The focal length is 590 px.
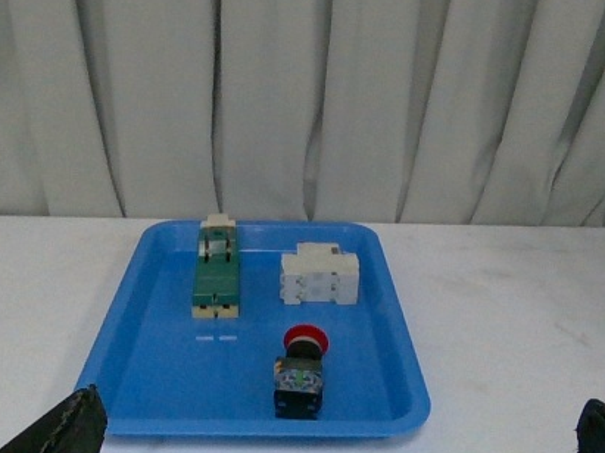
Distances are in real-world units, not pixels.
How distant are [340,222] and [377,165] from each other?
3.55 inches

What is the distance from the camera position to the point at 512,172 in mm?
710

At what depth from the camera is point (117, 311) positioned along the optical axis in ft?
1.667

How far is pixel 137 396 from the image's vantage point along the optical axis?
0.457 meters

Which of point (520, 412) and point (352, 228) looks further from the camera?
point (352, 228)

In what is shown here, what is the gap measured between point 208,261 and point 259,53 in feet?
0.743

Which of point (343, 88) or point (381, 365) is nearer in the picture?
point (381, 365)

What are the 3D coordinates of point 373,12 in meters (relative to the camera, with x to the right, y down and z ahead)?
(0.071, -0.216, 0.614)

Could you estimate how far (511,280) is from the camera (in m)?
0.647

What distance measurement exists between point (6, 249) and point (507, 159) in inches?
23.16

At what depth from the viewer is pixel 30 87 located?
63.7cm

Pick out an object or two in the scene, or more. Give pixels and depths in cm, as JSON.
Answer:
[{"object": "flat blue plastic tray", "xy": [177, 380], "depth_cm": 47.7}, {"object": "green-and-cream block", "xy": [217, 269], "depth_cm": 57.8}, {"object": "white block", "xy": [321, 275], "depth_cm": 57.3}]

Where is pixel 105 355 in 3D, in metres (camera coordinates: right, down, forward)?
(-0.156, 0.102, 0.453)

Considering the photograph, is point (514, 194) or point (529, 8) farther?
point (514, 194)

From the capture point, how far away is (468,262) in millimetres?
677

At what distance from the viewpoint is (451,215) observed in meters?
0.755

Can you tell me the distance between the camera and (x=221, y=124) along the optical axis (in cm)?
67.4

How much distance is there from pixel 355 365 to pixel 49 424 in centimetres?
44.0
